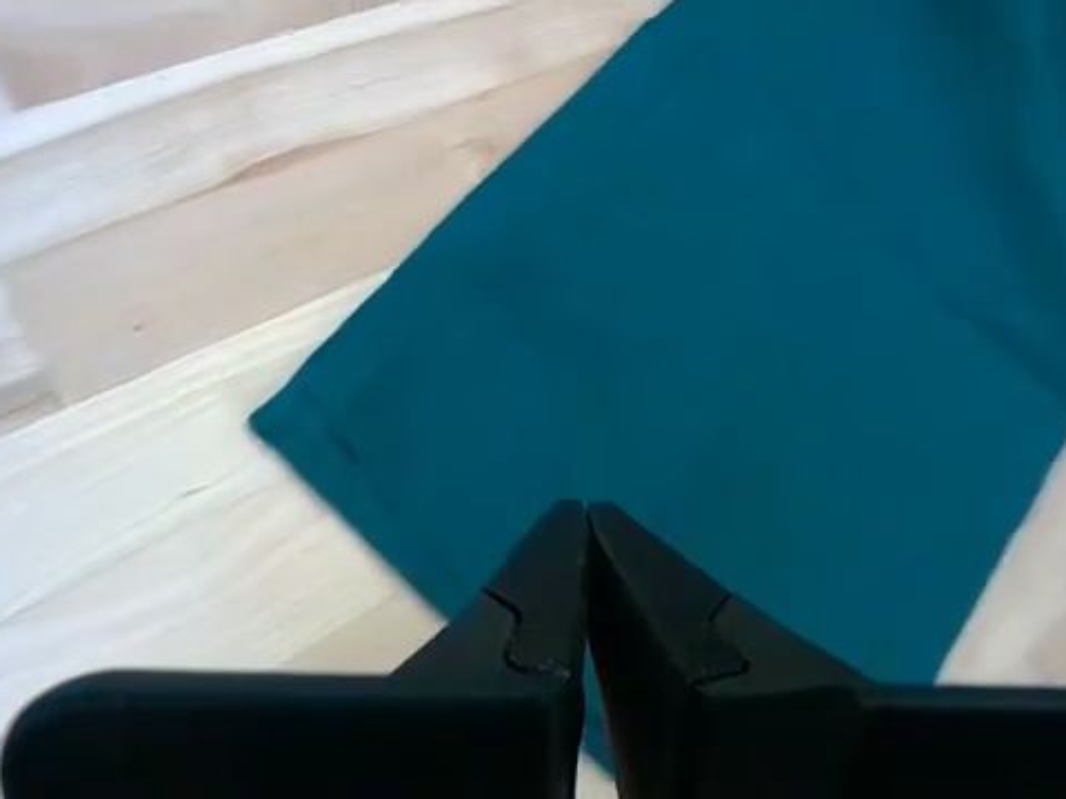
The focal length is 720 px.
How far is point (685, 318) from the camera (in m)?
0.265
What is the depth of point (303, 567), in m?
0.213
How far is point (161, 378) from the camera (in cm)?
21.6
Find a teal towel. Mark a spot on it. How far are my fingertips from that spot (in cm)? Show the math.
Where the fingertips would meet: at (579, 533), depth ≈ 11.0 cm
Teal towel: at (751, 320), depth ≈ 27.2 cm
Ahead = object depth - fingertip depth = 27.2 - 11.0 = 16.2 cm
Right of the fingertips ≈ 8.1 cm
Down from the fingertips ≈ -5.2 cm
Distance = sqrt(ahead^2 + right^2 + down^2) = sqrt(16.2^2 + 8.1^2 + (-5.2)^2) = 18.8 cm
